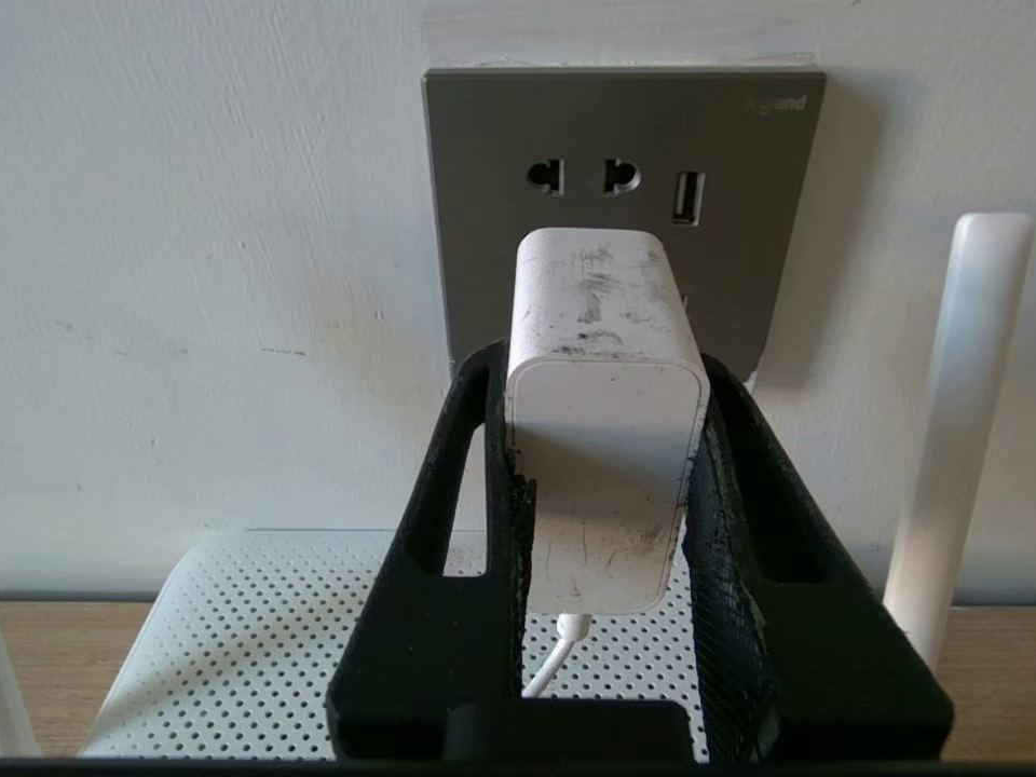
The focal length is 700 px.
the adapter grasp width - 28 millimeters.
the router vs the dark grey wall socket farther - The router.
the adapter long side - 70 millimeters.
the adapter distance from lens - 102 millimeters.
